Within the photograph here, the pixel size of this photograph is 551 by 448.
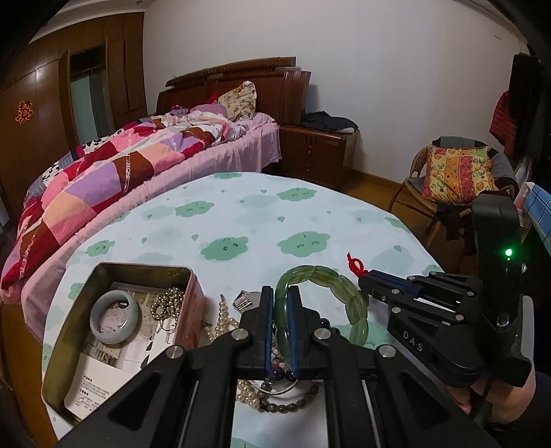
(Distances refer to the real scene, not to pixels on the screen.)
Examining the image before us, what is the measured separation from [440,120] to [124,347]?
80.01 inches

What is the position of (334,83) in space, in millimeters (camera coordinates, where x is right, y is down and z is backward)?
(463, -1266, -1357)

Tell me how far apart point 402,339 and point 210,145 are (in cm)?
126.8

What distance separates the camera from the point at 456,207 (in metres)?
0.664

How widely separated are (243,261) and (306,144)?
1404mm

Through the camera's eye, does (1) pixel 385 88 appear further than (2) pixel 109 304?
Yes

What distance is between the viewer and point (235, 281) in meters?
0.241

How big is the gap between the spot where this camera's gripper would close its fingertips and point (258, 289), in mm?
108

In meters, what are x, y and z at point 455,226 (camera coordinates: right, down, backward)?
(0.732, -0.046, -0.648)

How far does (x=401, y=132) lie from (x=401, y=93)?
0.340m

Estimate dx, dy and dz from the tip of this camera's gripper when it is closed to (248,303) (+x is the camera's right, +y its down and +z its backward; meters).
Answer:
(-0.029, 0.031, -0.074)

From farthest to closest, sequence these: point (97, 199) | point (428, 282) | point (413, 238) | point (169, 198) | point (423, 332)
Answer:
point (97, 199)
point (169, 198)
point (413, 238)
point (428, 282)
point (423, 332)

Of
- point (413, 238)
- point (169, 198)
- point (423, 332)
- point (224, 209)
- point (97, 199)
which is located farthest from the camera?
point (97, 199)

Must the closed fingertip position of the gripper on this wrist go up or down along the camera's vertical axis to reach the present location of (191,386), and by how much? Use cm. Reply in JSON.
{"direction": "down", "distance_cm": 2.1}

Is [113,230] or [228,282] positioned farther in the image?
[113,230]

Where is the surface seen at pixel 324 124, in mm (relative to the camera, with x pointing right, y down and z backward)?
(353, -850, -1398)

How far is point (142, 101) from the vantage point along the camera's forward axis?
2.319 m

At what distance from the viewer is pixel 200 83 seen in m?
1.717

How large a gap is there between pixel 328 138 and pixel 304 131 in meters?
0.197

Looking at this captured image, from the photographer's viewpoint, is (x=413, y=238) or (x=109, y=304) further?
(x=413, y=238)

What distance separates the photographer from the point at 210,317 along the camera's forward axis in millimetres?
205

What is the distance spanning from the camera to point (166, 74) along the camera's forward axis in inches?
76.81

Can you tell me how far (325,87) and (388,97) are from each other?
20.61 inches

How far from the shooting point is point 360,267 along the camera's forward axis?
0.207 meters

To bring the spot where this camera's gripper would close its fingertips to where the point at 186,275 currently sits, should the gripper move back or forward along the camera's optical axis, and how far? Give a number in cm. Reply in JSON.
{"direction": "forward", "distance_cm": 7.3}

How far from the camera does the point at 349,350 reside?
0.219 feet

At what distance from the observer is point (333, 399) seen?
47 millimetres
